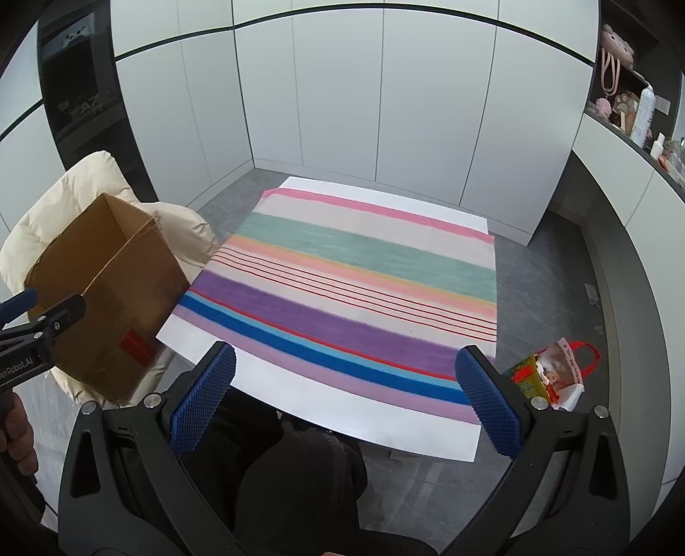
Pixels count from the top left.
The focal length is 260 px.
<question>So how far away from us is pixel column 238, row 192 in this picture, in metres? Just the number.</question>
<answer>1.50</answer>
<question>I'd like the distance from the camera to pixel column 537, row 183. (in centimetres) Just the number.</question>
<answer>93</answer>
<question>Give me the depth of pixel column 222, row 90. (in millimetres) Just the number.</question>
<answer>1155</answer>
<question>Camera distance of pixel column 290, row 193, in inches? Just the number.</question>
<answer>25</answer>
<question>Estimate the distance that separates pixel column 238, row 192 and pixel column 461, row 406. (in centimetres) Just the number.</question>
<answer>160</answer>
